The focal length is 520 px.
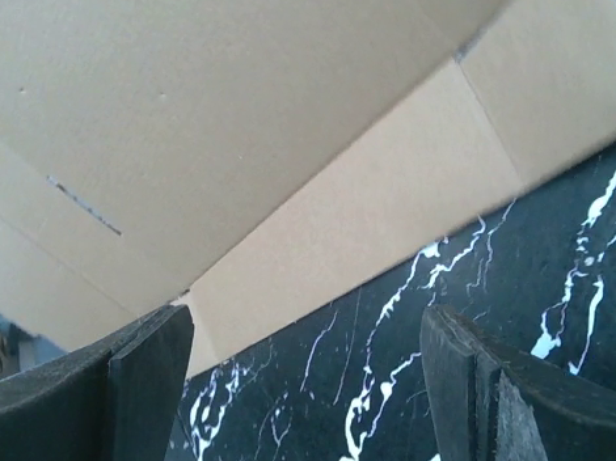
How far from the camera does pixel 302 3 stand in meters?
0.23

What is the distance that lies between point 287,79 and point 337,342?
13.4cm

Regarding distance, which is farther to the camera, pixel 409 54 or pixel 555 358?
pixel 409 54

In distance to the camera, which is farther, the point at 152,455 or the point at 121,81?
the point at 121,81

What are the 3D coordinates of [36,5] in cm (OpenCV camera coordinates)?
(-14.3, -11.8, 28.2)

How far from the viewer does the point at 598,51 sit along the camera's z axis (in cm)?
16.3

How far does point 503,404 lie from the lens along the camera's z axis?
8.3 centimetres

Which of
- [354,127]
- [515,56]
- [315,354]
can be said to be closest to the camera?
[515,56]

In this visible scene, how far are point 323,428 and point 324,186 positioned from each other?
5.03 inches

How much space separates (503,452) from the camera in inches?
3.22

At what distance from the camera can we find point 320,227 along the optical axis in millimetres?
277

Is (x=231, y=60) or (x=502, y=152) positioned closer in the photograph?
(x=502, y=152)

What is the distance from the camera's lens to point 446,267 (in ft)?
0.70

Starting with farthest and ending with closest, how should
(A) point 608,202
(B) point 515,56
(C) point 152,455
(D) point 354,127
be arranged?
(D) point 354,127 > (B) point 515,56 > (A) point 608,202 > (C) point 152,455

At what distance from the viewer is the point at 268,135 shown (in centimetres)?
27.9

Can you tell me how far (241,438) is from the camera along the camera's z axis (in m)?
0.33

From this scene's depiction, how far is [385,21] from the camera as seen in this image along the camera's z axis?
22.1 cm

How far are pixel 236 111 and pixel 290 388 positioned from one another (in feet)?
0.52

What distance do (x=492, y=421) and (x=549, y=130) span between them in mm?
125

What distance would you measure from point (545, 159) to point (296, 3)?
0.13 metres

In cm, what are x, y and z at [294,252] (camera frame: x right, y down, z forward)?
(-0.8, 1.3, 29.5)

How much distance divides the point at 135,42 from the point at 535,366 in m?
0.26

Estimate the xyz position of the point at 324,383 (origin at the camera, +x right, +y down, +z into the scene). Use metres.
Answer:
(0.009, 0.081, 0.270)
